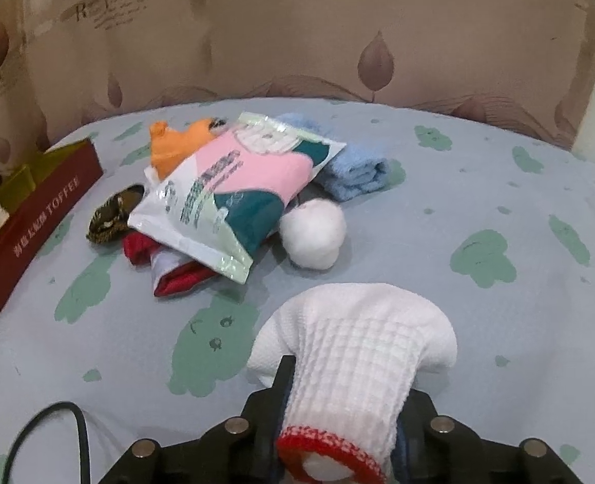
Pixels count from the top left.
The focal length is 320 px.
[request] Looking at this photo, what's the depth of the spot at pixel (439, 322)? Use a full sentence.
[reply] From the viewpoint of this photo, the spot at pixel (439, 322) is 9.8 cm away.
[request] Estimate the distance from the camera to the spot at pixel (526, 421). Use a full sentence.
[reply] Seen from the camera, the spot at pixel (526, 421) lies at a depth of 10.4 cm.
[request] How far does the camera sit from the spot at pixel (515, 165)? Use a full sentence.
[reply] The picture puts the spot at pixel (515, 165) at a depth of 29.5 cm.
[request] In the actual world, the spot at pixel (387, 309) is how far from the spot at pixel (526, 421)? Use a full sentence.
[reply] The distance separating the spot at pixel (387, 309) and the spot at pixel (526, 421) is roughly 10.2 cm.
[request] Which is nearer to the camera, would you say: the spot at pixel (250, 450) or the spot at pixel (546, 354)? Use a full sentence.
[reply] Checking the spot at pixel (250, 450) against the spot at pixel (546, 354), the one with less depth is the spot at pixel (250, 450).
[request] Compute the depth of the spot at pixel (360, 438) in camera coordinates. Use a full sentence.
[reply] In this image, the depth of the spot at pixel (360, 438) is roughly 6.3 cm.
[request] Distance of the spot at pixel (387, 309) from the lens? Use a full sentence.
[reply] The z-distance from the camera to the spot at pixel (387, 309) is 9.9 cm.
